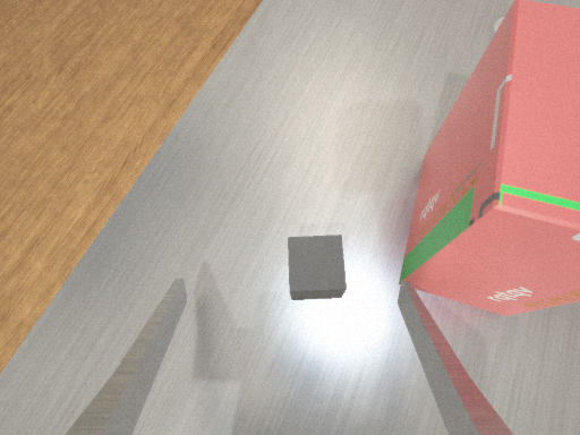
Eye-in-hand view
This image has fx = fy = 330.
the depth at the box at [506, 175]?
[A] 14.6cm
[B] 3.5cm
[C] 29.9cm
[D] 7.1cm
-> [D] 7.1cm
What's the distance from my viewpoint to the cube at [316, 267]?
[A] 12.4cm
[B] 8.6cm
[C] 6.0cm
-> [A] 12.4cm
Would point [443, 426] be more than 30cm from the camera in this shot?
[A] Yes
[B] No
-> [B] No
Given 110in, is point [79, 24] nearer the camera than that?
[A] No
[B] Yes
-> [B] Yes
